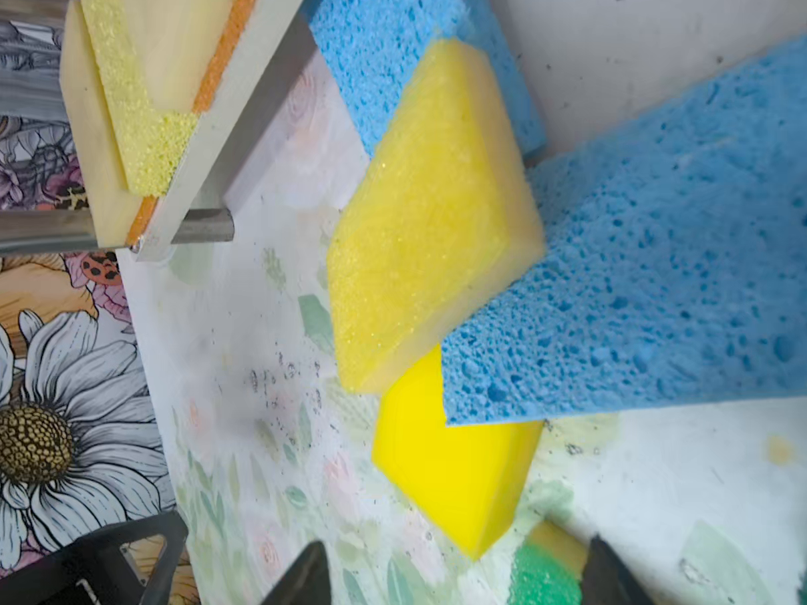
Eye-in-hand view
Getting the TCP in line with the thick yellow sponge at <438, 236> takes 6 mm left and 45 mm up.
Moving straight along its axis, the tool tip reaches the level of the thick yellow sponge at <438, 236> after 63 mm.
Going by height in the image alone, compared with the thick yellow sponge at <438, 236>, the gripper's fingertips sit lower.
